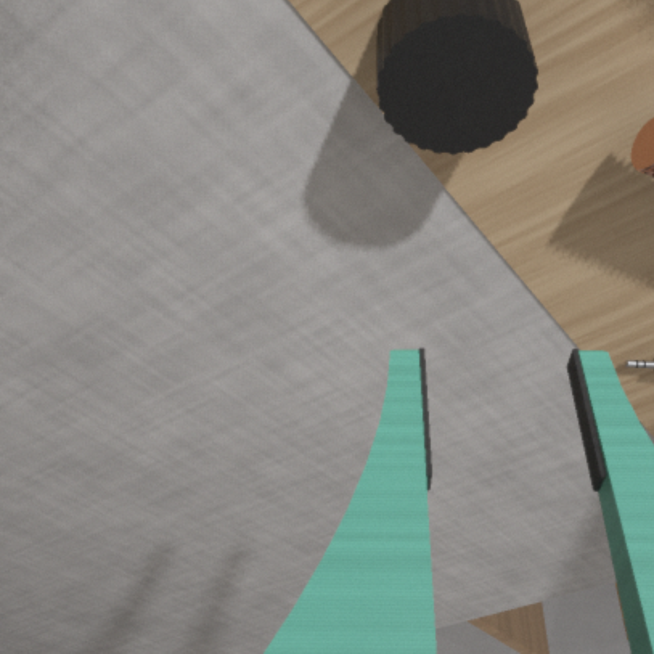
From fingertips to the cap at (x=453, y=60), what's the distance? -> 9.6 centimeters.
Can you confirm the point at (x=98, y=259) lies to the right of the end effector? -> No.
Lateral offset direction of the point at (x=320, y=473) relative to the TCP: left or right? -> Left.
